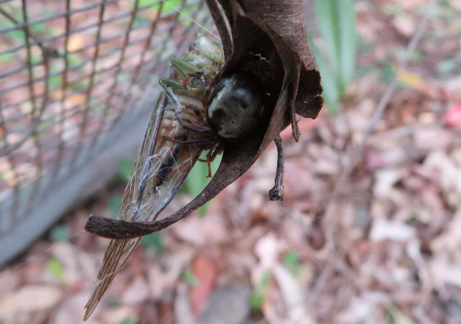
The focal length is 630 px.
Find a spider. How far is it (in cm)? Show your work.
Position in the image: (225, 117)
Endpoints: (197, 145), (255, 85)
Size in the image = √((255 − 197)² + (145 − 85)²) = 83 px
Real size ≈ 1.2 cm
Distance = focal length × real size / size in the image = 630 × 1.2 / 83 = 9.1 cm
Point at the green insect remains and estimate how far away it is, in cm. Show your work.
Position in the image: (180, 141)
Endpoints: (83, 318), (222, 49)
Size in the image = √((222 − 83)² + (318 − 49)²) = 303 px
Real size ≈ 4.5 cm
Distance = focal length × real size / size in the image = 630 × 4.5 / 303 = 9.4 cm
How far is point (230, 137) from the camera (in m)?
0.090
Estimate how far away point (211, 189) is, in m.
0.082
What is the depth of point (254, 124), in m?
0.089
